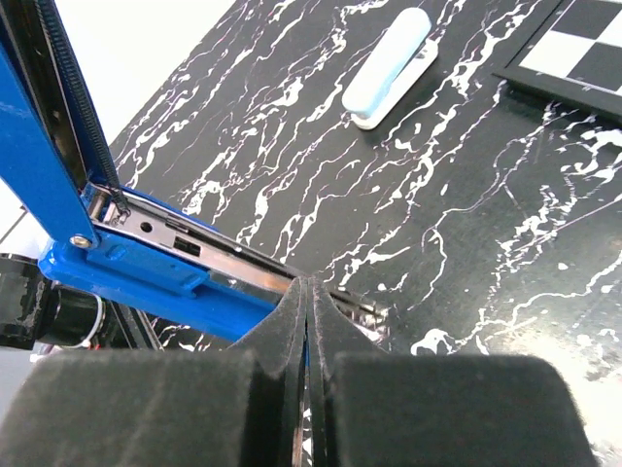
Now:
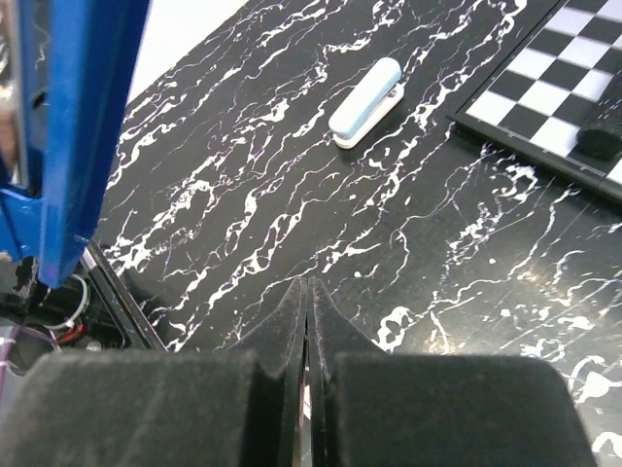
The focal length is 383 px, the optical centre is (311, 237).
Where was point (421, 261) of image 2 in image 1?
[462, 268]
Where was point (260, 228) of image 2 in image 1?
[272, 232]
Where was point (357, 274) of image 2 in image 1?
[381, 287]
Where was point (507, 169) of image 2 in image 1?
[583, 136]
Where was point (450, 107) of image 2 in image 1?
[499, 61]
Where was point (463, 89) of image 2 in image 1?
[517, 34]
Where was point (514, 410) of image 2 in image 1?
on the gripper
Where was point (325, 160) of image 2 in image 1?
[343, 145]
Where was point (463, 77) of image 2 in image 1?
[517, 18]
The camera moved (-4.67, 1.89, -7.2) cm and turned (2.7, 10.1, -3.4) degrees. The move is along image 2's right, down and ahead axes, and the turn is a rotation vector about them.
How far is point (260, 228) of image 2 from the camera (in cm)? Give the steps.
In image 1: (272, 232)
Lens distortion: small
Without the rotation = (272, 232) rotated by (-2.7, -10.1, 3.4) degrees = (202, 246)
Shift in x = 202 - 260 = -58 px
Pixels from centre = 202 - 311 = -109 px
Depth = (focal length · move right - pixels from centre · move ahead) / shift = (383 · (-4.67) - (-109) · (-7.2)) / (-58) = (-1788.61 - 784.8) / (-58) = -2573.41 / (-58) = 44.4 cm
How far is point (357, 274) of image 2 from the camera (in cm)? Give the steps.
In image 1: (381, 287)
Lens distortion: small
Without the rotation = (381, 287) rotated by (-2.7, -10.1, 3.4) degrees = (309, 307)
Shift in x = 309 - 357 = -48 px
Pixels from centre = 309 - 311 = -2 px
Depth = (focal length · move right - pixels from centre · move ahead) / shift = (383 · (-4.67) - (-2) · (-7.2)) / (-48) = (-1788.61 - 14.4) / (-48) = -1803.01 / (-48) = 37.6 cm
